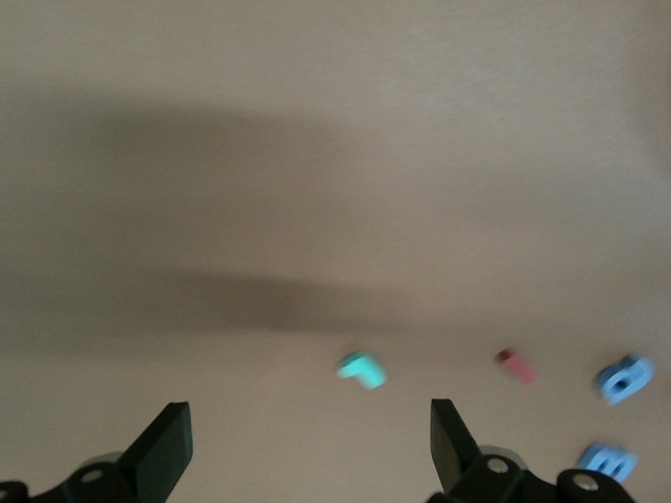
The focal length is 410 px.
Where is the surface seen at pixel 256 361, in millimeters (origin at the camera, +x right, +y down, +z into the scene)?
(-51, 65, 250)

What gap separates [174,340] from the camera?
0.787ft

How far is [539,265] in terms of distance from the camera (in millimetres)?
241

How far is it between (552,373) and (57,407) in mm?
319

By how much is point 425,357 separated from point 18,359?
24.4 centimetres

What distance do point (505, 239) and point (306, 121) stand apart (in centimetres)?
13.0

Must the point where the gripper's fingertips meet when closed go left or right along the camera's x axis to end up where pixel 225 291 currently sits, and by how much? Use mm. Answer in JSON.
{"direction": "left", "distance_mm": 54}

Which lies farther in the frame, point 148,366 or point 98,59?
point 148,366

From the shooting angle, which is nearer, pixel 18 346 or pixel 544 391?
pixel 18 346

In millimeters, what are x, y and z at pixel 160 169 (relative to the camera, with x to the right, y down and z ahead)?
(-90, -44, 205)

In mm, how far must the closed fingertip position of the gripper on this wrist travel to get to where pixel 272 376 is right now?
97

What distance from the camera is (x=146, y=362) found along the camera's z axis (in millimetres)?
244

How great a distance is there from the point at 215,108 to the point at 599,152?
0.203 meters

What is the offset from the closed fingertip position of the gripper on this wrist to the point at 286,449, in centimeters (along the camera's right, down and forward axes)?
(-2.5, 7.0, 11.2)

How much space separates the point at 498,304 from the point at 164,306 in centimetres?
19.9

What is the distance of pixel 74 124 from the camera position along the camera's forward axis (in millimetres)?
194

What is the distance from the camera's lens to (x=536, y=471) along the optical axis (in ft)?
0.991

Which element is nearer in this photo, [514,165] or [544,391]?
[514,165]

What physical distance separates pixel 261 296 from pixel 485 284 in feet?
0.436

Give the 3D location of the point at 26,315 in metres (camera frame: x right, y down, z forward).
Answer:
(-0.176, 0.034, 0.227)

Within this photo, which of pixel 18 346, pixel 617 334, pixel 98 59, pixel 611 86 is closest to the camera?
pixel 98 59

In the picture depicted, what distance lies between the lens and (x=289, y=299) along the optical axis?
0.236 metres

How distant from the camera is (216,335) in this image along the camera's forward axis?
0.241m

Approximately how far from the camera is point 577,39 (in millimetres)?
198

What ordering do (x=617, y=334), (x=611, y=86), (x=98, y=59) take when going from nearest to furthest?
(x=98, y=59) < (x=611, y=86) < (x=617, y=334)

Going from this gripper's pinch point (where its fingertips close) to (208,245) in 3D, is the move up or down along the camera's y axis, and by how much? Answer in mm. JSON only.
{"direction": "up", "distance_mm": 68}

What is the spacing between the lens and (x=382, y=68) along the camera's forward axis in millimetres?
196
